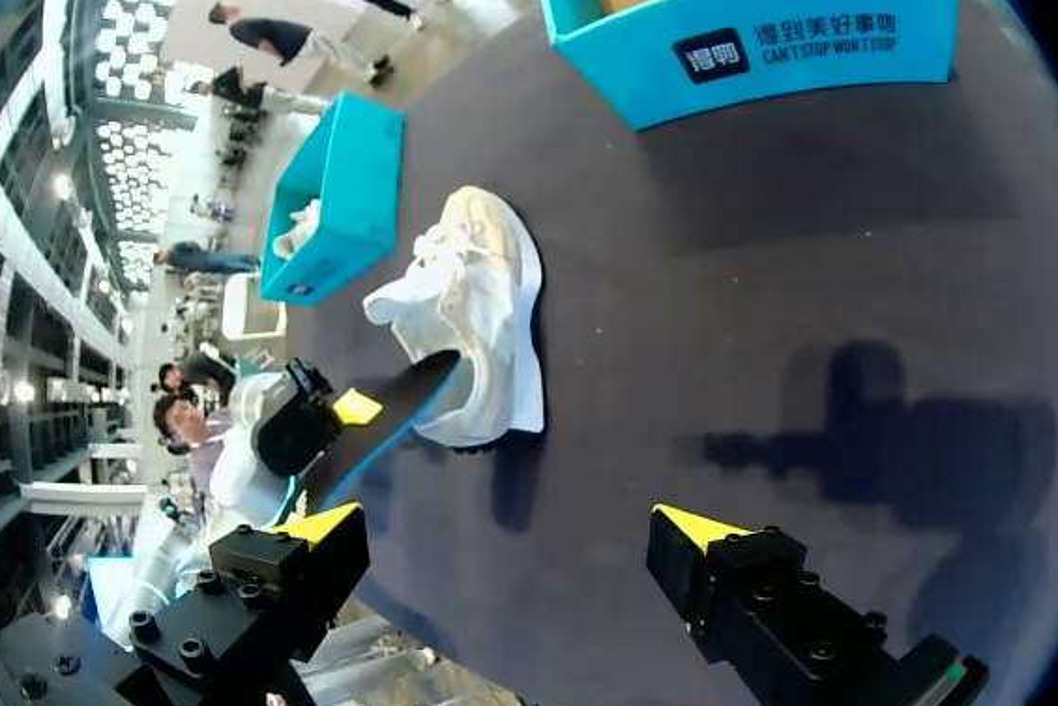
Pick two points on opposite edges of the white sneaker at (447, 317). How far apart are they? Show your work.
Real size ≈ 15.6 cm
Edge pixels: (369, 318), (531, 316)
Apparent size = √((531 - 369)² + (318 - 316)²) = 162 px
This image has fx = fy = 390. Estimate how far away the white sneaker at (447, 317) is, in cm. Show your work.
Distance = focal length × real size / apparent size = 390 × 15.6 / 162 = 37.6 cm
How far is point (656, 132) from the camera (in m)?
0.31
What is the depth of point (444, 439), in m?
0.35
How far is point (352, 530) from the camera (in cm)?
9.6
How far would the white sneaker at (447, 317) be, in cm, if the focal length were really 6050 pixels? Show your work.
Distance = focal length × real size / apparent size = 6050 × 15.6 / 162 = 582.6 cm
